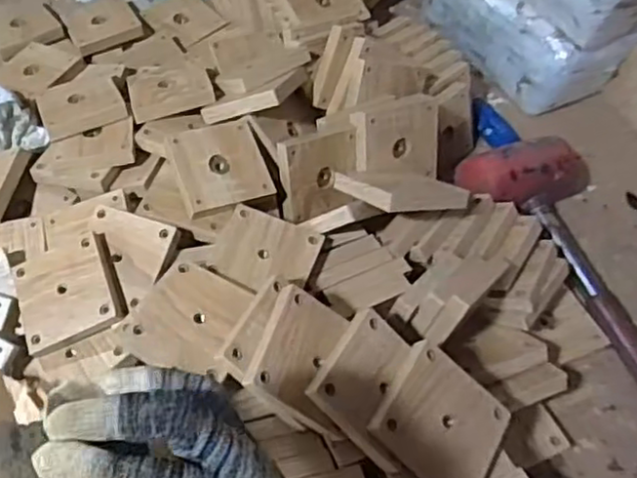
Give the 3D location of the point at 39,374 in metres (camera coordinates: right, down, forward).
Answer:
(-0.234, 0.114, 0.532)

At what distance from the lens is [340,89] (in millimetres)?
691

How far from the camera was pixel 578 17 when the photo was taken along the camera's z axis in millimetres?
766

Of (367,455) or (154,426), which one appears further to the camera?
(367,455)

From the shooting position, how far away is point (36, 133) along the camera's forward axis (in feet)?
2.119

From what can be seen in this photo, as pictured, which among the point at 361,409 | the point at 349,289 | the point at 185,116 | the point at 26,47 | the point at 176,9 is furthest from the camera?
the point at 176,9

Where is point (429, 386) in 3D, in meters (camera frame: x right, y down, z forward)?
(0.074, 0.105, 0.512)

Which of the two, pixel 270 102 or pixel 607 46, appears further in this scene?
pixel 607 46

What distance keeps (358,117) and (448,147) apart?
16.8cm

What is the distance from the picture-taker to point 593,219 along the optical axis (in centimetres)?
80.2

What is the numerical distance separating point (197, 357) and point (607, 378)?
40.3cm

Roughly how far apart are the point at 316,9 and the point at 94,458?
1.978ft

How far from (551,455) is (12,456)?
0.489m

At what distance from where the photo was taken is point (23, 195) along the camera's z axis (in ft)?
2.054

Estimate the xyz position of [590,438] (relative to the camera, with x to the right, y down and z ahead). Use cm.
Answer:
(22.7, 17.2, 65.2)

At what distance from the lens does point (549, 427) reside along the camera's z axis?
637 mm

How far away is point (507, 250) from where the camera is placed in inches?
25.48

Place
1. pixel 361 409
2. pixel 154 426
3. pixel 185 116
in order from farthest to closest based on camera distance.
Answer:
pixel 185 116, pixel 361 409, pixel 154 426

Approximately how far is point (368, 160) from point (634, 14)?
34.6cm

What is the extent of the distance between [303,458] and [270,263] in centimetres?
15.8

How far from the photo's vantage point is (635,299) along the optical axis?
74.5cm

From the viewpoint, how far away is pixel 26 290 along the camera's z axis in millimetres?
541
